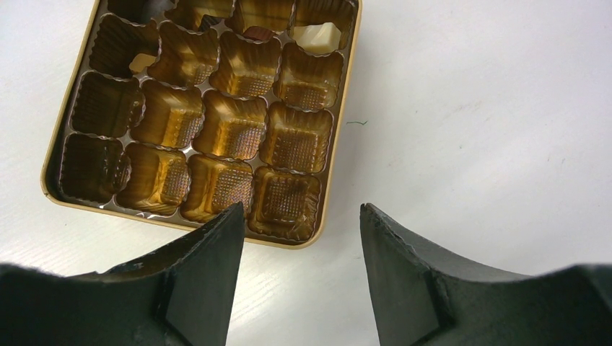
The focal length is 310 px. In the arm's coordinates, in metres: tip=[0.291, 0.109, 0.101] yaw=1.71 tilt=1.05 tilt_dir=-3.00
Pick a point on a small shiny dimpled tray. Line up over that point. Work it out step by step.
Small shiny dimpled tray: pixel (183, 60)
Where the gripper would land: (302, 214)
Error right in the picture ≈ -0.091 m
Error up in the picture ≈ 0.117 m
Picture right, in the arm's axes = (cos(yaw), sin(yaw)) = (cos(1.71), sin(1.71)) = (-0.139, 0.990)
Picture up, in the arm's axes = (-sin(yaw), cos(yaw)) = (-0.990, -0.139)
Move = error right × picture right + error up × picture up = -0.091 × (-0.139, 0.990) + 0.117 × (-0.990, -0.139) = (-0.103, -0.106) m
New position = tip + move = (0.291, 0.109) + (-0.103, -0.106) = (0.188, 0.003) m
Length of the move = √((-0.103)² + (-0.106)²) = 0.148 m
Lined up to begin with (within 0.02 m)? 0.148 ≥ 0.02, so no
